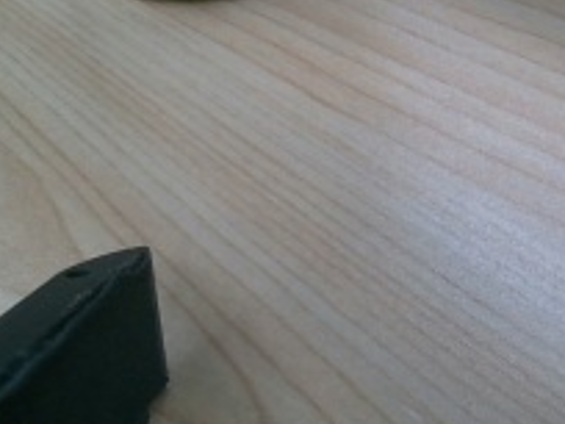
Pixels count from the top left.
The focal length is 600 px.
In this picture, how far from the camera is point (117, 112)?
The camera is 0.128 m from point (117, 112).
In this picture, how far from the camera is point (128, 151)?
The camera is 0.123 m from point (128, 151).
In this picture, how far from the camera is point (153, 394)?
The camera is 0.084 m from point (153, 394).
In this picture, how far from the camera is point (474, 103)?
The camera is 0.115 m from point (474, 103).
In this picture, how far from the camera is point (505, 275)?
The camera is 0.098 m from point (505, 275).
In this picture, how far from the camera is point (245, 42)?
The camera is 0.132 m from point (245, 42).
